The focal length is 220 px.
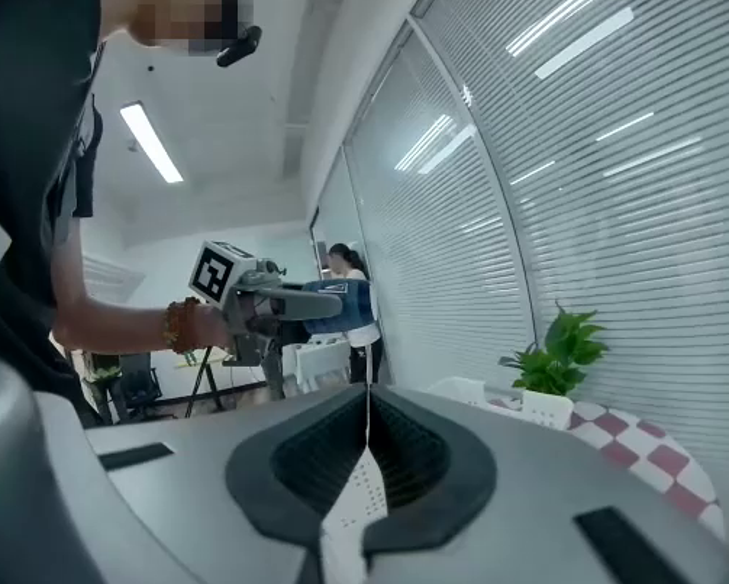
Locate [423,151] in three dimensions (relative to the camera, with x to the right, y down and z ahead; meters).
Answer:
(0.249, -0.596, 0.810)

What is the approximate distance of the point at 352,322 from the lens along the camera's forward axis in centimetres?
26.0

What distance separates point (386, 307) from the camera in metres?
1.48

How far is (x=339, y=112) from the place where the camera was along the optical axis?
4.686ft

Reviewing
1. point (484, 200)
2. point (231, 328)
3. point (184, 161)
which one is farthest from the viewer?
point (184, 161)

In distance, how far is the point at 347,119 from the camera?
1.34 meters

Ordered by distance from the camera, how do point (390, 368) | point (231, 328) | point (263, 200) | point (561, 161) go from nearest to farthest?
point (231, 328) → point (561, 161) → point (390, 368) → point (263, 200)

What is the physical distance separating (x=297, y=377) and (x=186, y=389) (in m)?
2.81

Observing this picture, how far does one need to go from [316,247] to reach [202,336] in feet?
10.38

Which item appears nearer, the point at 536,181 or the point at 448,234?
the point at 536,181

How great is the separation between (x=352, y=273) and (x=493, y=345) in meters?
1.18

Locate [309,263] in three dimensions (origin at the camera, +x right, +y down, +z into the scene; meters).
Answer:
(-0.868, -0.452, 3.387)

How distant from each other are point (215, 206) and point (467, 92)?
370.8 cm

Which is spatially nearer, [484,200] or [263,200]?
[484,200]

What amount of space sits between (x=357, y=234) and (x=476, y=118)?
3.822ft

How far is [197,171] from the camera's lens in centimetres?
253.3

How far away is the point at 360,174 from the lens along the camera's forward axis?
1.41 metres

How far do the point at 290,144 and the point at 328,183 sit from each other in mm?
1336

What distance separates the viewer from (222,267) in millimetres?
235

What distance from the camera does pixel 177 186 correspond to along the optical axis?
2644 millimetres

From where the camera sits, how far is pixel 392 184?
1092mm

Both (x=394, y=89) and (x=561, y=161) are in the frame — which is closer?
(x=561, y=161)

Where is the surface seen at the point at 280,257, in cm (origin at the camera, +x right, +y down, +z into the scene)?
(-130.0, -52.9, 325.9)
